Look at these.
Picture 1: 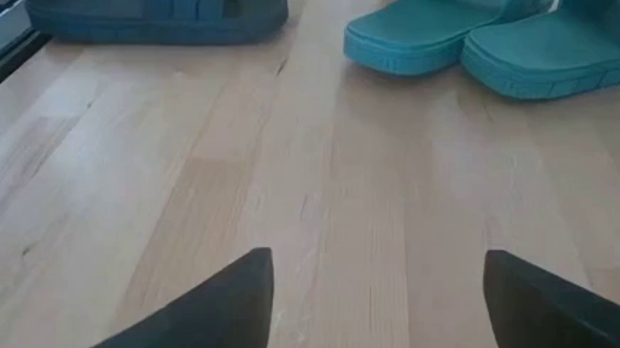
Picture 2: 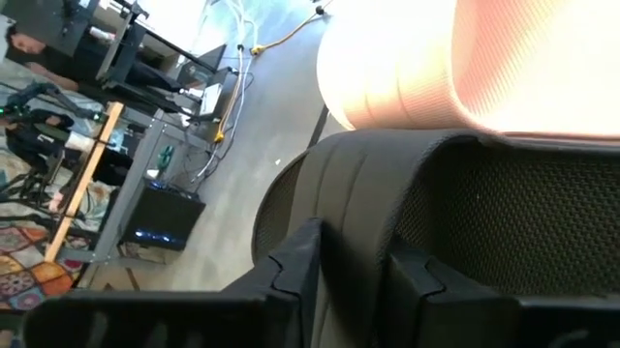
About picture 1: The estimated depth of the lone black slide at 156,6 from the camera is 43.3 centimetres.
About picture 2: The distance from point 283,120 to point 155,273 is 199.0 centimetres.
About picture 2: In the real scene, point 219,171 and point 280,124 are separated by 78.9 centimetres, point to point.
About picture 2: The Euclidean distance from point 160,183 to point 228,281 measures 104.1 centimetres.
